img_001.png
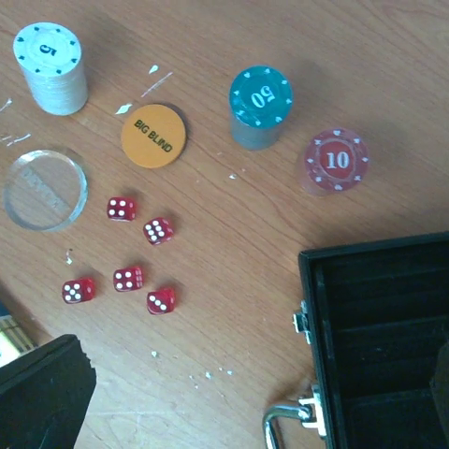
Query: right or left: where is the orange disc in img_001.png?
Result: left
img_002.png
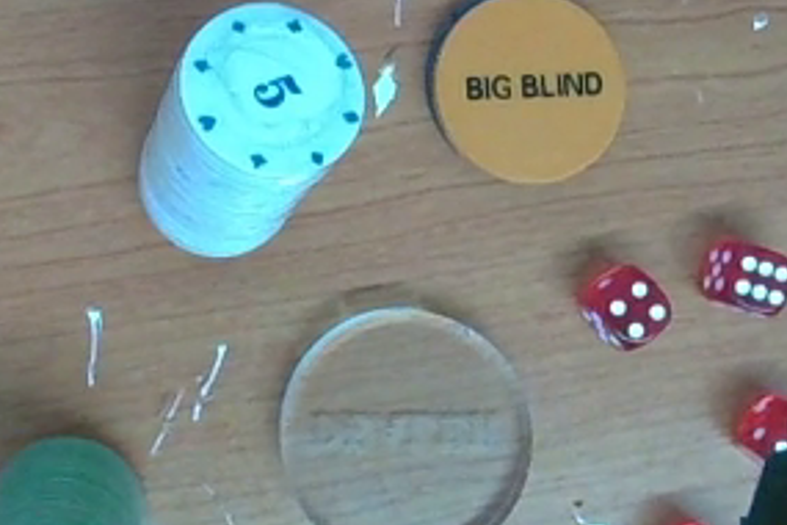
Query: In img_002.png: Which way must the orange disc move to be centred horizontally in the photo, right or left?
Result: left
